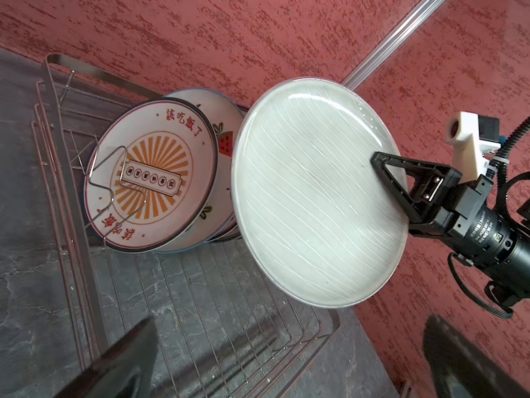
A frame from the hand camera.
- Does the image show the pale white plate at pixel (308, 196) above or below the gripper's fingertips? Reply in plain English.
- The pale white plate at pixel (308, 196) appears above the gripper's fingertips in the image.
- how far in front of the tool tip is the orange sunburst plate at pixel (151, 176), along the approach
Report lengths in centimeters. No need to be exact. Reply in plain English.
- The gripper's remaining advance to be level with the orange sunburst plate at pixel (151, 176) is 24 centimeters.
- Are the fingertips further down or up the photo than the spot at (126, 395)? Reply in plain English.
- In the photo, the fingertips appear further up.
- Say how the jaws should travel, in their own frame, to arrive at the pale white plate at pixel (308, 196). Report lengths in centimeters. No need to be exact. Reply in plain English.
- In the end effector's own frame, reaching the pale white plate at pixel (308, 196) takes a move of 2 centimeters to the right, 5 centimeters down and 17 centimeters forward.
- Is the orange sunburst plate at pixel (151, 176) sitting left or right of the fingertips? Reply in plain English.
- The lateral correction needed for the orange sunburst plate at pixel (151, 176) is to the left.
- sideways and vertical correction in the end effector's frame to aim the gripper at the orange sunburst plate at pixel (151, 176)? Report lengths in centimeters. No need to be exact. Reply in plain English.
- The sideways and vertical offset from the gripper's axis to the orange sunburst plate at pixel (151, 176) is 17 centimeters to the left and 6 centimeters down.
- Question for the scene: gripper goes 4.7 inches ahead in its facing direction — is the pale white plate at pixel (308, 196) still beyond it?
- Yes
